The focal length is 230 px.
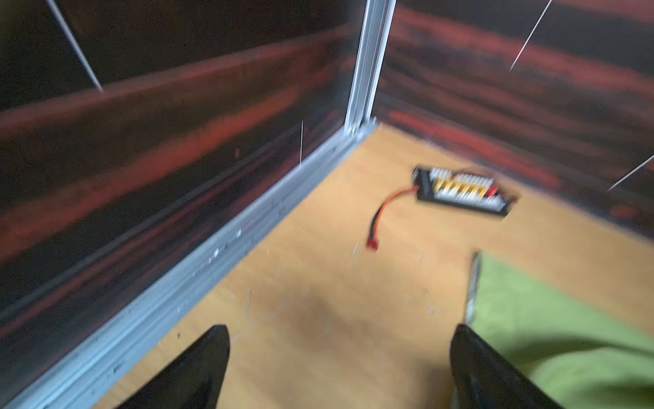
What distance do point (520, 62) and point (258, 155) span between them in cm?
40.7

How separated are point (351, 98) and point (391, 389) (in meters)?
0.466

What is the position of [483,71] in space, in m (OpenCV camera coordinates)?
(0.238, -0.209, 0.373)

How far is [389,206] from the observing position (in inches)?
13.37

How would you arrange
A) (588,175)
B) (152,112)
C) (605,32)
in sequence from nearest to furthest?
(152,112) < (605,32) < (588,175)

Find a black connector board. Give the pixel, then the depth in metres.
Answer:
(460,187), 0.356 metres

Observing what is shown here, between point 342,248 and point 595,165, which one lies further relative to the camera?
point 595,165

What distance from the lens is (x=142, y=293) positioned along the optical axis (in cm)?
25.4

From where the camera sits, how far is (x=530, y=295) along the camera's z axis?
0.274m

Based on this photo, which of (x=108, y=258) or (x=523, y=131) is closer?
(x=108, y=258)

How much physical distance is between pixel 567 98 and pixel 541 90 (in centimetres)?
3.5

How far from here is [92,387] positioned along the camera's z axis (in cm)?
18.2

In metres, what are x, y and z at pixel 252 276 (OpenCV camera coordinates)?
(-0.091, 0.069, 0.245)

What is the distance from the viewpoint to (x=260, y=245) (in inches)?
10.65

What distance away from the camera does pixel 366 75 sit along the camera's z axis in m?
0.462

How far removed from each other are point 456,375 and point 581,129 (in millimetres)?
453

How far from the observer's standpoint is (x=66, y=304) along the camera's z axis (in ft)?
0.654

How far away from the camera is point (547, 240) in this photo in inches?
13.28
